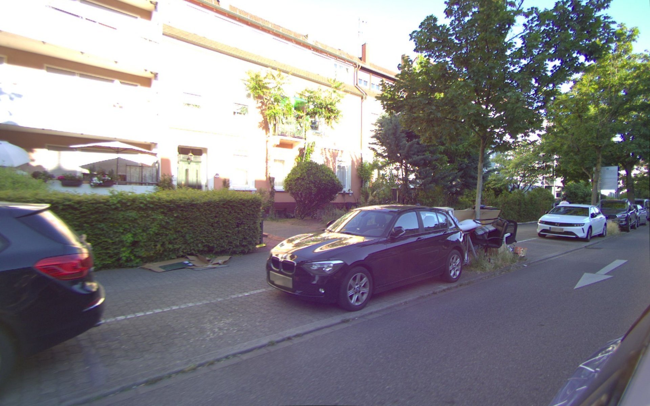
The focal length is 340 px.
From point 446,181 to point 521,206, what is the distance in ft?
40.8

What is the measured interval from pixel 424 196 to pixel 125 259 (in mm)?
11263

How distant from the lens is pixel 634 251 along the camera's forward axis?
34.1 feet

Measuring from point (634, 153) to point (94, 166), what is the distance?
3418 centimetres

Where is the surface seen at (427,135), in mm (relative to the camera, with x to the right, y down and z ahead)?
(3201, -1828, 10058)

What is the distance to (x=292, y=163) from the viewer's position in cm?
1898

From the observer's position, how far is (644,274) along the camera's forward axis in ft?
22.9

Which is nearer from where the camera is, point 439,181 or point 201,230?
point 201,230

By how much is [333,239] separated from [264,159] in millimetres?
13313

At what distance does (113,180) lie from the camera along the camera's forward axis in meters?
12.4

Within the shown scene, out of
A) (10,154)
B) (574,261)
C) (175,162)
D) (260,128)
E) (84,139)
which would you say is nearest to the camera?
(574,261)

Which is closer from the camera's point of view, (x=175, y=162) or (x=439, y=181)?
(x=439, y=181)

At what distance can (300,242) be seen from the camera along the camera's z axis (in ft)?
17.1

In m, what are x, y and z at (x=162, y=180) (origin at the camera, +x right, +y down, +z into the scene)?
(-6.57, -0.75, 13.96)

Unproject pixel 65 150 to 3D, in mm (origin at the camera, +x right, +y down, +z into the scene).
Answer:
(-9535, -1768, 12565)

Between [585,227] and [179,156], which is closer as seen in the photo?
[585,227]

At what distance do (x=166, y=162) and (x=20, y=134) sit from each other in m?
4.81

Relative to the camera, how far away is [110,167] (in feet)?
44.3

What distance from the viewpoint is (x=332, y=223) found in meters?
6.54

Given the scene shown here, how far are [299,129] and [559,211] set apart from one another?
13.2m

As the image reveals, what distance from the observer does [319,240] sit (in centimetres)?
510

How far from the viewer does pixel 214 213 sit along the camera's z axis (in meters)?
8.26

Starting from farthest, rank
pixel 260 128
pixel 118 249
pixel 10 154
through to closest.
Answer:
pixel 260 128 > pixel 10 154 > pixel 118 249
